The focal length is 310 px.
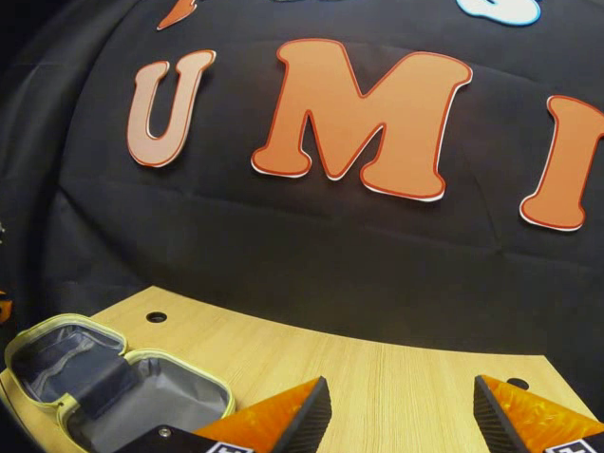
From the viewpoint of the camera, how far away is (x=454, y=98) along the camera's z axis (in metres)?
0.43

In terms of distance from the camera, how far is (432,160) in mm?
473

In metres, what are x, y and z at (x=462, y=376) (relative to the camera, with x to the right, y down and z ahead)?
(0.305, 0.353, 0.488)

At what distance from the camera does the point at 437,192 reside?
0.49m

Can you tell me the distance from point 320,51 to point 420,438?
77.2cm

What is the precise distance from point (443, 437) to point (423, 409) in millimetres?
77

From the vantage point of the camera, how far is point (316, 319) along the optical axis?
652 millimetres

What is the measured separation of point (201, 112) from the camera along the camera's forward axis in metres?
0.59

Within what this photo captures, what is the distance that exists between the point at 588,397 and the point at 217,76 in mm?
1386

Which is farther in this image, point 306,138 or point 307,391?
point 306,138

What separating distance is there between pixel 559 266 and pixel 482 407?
54.7 centimetres

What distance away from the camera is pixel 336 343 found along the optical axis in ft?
2.05

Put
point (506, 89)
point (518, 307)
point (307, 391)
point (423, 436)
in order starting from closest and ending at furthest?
1. point (307, 391)
2. point (423, 436)
3. point (506, 89)
4. point (518, 307)

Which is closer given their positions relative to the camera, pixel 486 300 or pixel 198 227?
pixel 486 300

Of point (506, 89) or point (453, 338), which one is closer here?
point (506, 89)

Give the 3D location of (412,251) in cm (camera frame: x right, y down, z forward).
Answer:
(20.3, 5.1, 53.3)

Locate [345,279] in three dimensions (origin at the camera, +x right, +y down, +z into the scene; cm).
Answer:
(8.4, 12.0, 59.5)

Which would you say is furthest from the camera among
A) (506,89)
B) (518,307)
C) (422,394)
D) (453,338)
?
(453,338)

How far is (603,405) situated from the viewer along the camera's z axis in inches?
16.65

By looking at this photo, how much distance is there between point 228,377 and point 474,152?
63.9 cm

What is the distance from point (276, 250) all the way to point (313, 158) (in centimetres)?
22.0

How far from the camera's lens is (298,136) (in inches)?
21.14

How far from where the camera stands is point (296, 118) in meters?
0.53
